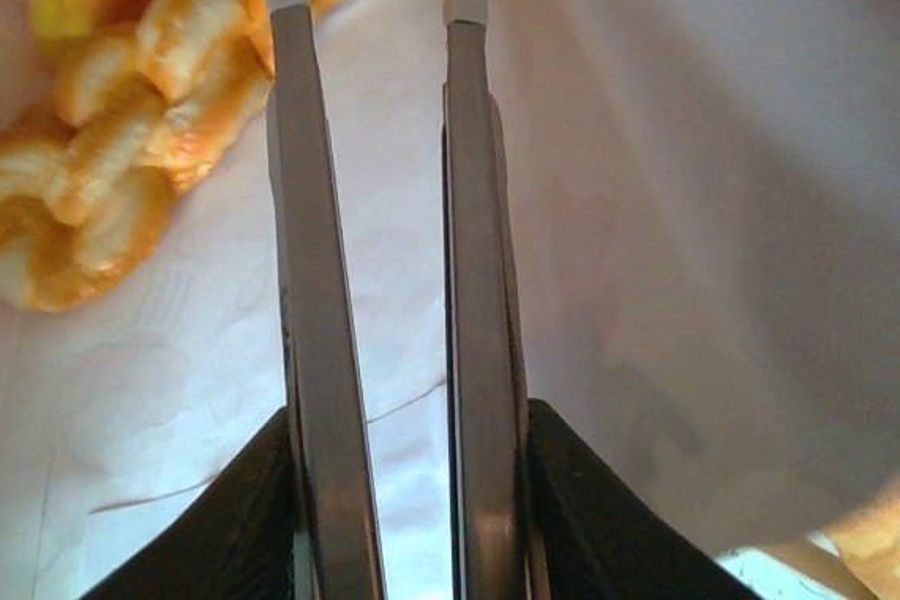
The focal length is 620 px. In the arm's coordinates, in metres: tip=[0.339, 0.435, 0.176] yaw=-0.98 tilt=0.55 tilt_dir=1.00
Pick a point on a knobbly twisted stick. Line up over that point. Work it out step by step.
Knobbly twisted stick: at (93, 174)
Where the gripper would land: (409, 432)
Error right in the image ≈ -0.175 m
Error up in the image ≈ 0.063 m
Image right, in the arm's axes = (cos(yaw), sin(yaw)) = (cos(-0.98), sin(-0.98)) = (0.557, -0.830)
Image up, in the arm's axes = (-sin(yaw), cos(yaw)) = (0.830, 0.557)
Move = error right × image right + error up × image up = -0.175 × (0.557, -0.830) + 0.063 × (0.830, 0.557) = (-0.045, 0.180) m
Goal = tip + move = (0.339, 0.435) + (-0.045, 0.180) = (0.294, 0.615) m
Length of the move = √((-0.045)² + 0.180²) = 0.186 m
Lined up before moving (within 0.02 m)? 0.186 ≥ 0.02, so no
